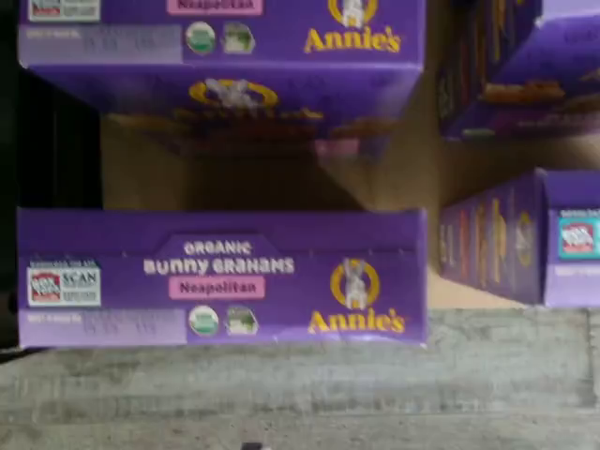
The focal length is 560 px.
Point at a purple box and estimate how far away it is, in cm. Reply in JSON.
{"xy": [109, 278], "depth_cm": 18.7}
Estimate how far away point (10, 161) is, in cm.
32.7
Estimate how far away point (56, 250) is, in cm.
18.9
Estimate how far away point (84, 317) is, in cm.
18.8
